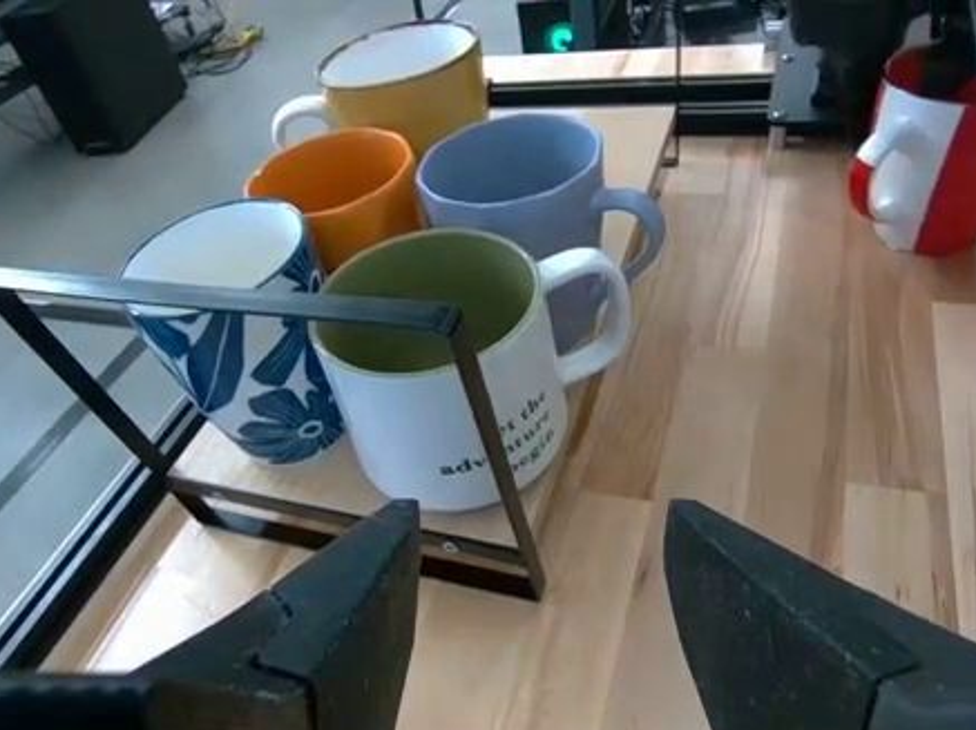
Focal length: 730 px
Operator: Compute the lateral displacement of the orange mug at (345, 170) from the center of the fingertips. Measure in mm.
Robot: The lateral shift required before the jaws line up with the orange mug at (345, 170) is 88 mm left.
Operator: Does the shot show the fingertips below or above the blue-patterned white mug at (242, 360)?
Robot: In the shot, the fingertips are below the blue-patterned white mug at (242, 360).
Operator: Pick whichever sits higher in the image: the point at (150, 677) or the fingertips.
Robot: The fingertips are higher in the image.
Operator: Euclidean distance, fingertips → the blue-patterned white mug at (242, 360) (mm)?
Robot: The straight-line distance between the gripper tips and the blue-patterned white mug at (242, 360) is 218 mm.
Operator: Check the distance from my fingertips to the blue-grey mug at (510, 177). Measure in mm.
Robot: Measured from the fingertips, the blue-grey mug at (510, 177) is 299 mm away.
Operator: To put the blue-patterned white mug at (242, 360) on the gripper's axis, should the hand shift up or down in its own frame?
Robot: For pointing at the blue-patterned white mug at (242, 360), the required vertical shift in the tool frame is down.
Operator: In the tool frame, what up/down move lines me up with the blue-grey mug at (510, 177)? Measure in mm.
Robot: The up/down move of the end effector in its own frame that lines it up with the blue-grey mug at (510, 177) is 40 mm up.
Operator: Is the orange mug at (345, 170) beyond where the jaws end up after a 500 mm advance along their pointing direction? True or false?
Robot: false
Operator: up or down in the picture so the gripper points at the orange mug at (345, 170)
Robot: To be aimed dead at the orange mug at (345, 170), I should move in my camera view up.
